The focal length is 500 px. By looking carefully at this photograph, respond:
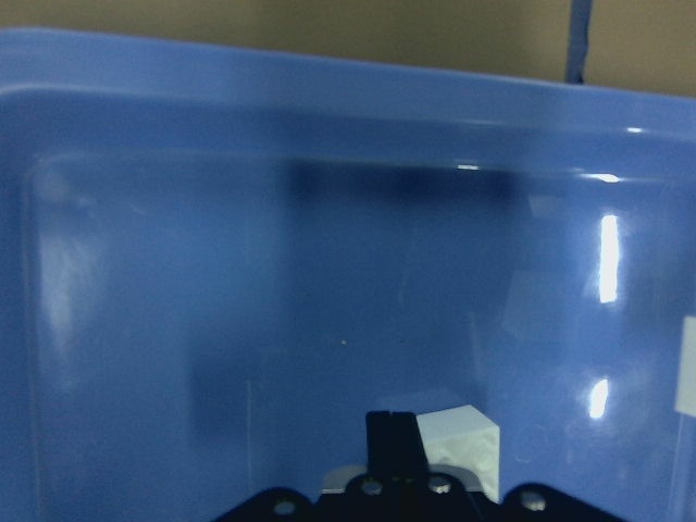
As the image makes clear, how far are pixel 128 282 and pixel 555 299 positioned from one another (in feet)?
0.51

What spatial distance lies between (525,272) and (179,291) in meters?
0.12

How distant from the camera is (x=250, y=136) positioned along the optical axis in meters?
0.15

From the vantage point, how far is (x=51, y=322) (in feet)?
0.47

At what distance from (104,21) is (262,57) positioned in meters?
0.05

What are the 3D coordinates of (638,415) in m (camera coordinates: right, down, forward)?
(0.128, 0.068, 0.223)

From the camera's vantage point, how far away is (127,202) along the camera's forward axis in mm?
146

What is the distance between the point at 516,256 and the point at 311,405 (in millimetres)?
93

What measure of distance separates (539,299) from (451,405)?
5.4cm

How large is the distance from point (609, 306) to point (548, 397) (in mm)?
46

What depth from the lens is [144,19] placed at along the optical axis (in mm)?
141

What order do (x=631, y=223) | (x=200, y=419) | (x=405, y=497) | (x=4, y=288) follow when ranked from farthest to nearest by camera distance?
(x=631, y=223) > (x=200, y=419) > (x=4, y=288) > (x=405, y=497)

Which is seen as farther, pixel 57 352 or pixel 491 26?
pixel 491 26

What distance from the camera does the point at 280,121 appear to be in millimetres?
138

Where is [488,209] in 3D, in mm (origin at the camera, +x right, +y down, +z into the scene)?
(50, -20, 184)

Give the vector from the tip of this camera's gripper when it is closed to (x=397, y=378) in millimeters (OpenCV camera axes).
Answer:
(4, -16, 22)

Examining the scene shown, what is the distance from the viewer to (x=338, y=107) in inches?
5.26

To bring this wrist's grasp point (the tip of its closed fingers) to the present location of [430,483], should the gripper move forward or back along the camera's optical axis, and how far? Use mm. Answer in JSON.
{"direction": "back", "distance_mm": 47}

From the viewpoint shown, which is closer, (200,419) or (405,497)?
(405,497)

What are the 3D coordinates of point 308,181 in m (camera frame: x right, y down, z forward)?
(-0.014, -0.026, 0.162)

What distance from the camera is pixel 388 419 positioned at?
0.495 feet

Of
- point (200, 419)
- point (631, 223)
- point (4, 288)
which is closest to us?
point (4, 288)

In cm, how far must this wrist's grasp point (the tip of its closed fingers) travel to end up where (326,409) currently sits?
2.6

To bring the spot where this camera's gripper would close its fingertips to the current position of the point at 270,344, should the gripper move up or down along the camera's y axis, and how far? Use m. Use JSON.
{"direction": "up", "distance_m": 0.031}

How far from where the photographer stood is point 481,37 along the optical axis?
6.89 inches

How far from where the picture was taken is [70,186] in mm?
141
